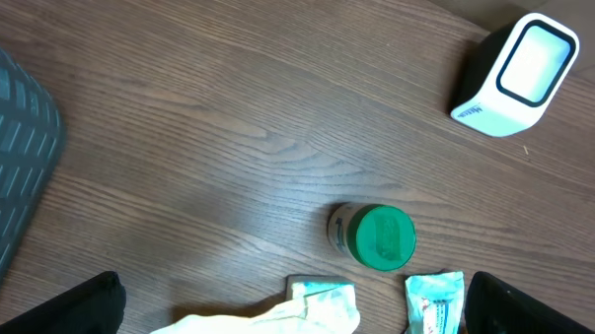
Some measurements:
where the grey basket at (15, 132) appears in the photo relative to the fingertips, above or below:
above
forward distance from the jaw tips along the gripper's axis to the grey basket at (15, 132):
0.148 metres
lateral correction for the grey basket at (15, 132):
left
